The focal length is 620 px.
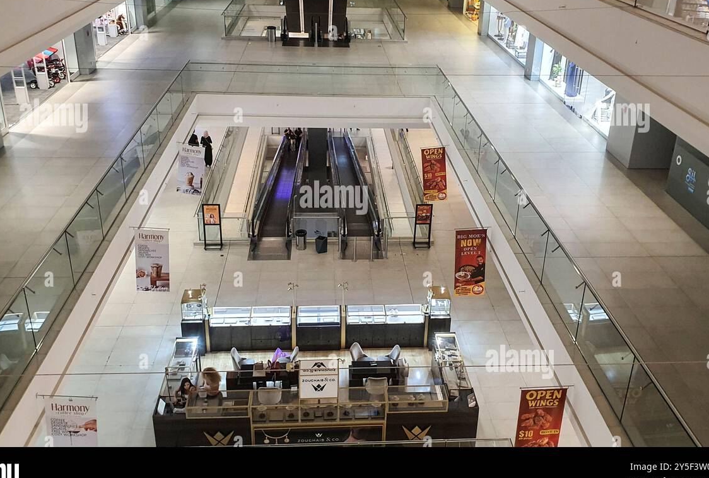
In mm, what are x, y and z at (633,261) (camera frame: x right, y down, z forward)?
(3940, 318, 8966)

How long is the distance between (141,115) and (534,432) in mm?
10050

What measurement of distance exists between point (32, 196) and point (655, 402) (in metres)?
8.78

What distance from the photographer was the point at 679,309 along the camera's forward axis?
7.81m

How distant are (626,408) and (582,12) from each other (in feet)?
15.3

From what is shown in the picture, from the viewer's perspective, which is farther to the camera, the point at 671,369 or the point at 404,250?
the point at 404,250

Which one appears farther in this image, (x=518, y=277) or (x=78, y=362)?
(x=78, y=362)

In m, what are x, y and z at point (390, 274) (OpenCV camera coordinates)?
(0.84, 0.84, 14.91)

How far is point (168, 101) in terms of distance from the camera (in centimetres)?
1232

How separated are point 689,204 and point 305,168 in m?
12.7

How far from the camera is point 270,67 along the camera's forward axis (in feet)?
49.6

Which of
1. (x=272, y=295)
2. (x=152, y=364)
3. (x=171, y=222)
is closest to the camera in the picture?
(x=152, y=364)

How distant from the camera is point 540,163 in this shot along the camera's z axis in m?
12.1

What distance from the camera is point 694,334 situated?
731 cm

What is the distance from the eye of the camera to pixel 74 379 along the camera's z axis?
7.79 m

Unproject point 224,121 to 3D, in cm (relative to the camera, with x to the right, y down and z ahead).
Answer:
(-320, -288, 1518)

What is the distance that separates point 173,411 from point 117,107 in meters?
6.98

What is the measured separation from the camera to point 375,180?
20.7 meters

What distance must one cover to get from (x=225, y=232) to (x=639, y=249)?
1006cm

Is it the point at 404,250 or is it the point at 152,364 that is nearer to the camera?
the point at 152,364

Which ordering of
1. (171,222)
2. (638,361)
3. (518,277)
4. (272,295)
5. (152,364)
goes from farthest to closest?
1. (171,222)
2. (272,295)
3. (152,364)
4. (518,277)
5. (638,361)

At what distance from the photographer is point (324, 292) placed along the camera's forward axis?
14.1 meters

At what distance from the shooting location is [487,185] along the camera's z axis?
10.6 metres
